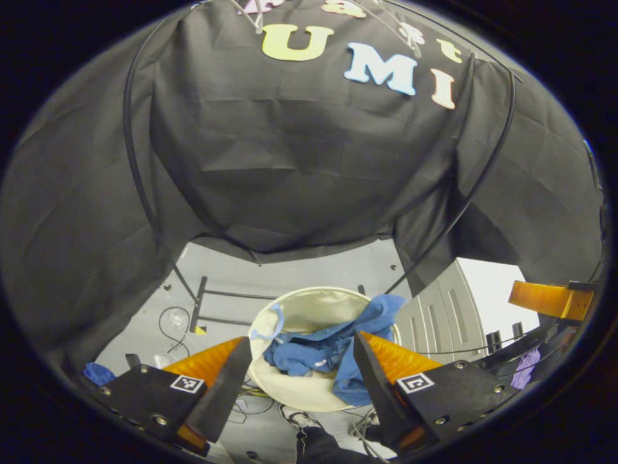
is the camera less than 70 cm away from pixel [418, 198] No
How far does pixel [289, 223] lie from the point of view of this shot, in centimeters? Roughly 112.4 cm
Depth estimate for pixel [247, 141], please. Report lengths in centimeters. Roughly 79.5 cm
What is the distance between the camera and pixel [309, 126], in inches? Roughly 31.6 in
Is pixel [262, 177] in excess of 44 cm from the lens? Yes
